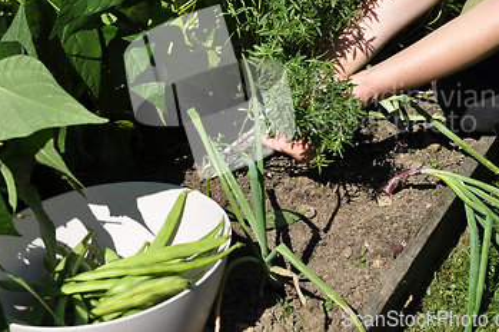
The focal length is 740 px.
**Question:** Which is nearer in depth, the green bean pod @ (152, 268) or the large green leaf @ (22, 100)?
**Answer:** The large green leaf.

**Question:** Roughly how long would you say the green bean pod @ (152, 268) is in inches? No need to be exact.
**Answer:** Roughly 6 in.

